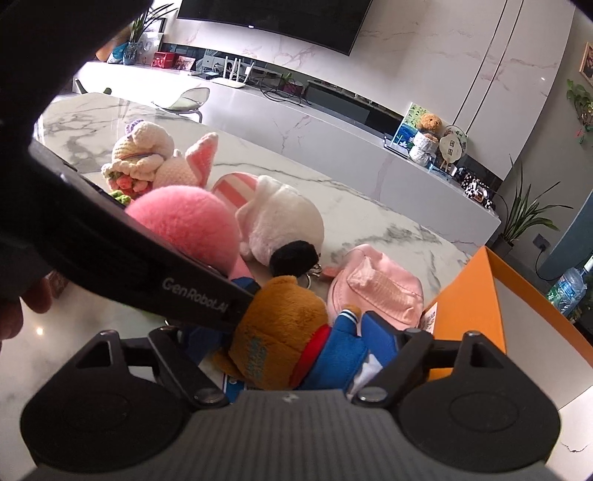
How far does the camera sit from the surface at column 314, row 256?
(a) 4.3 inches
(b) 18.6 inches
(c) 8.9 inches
(c)
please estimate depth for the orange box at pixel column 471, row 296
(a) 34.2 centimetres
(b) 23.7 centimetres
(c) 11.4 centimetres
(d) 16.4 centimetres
(d)
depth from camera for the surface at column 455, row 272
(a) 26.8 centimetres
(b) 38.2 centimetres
(b)
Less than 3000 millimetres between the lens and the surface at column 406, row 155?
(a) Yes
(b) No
(a)
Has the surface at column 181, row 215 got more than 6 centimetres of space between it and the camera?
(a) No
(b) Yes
(b)
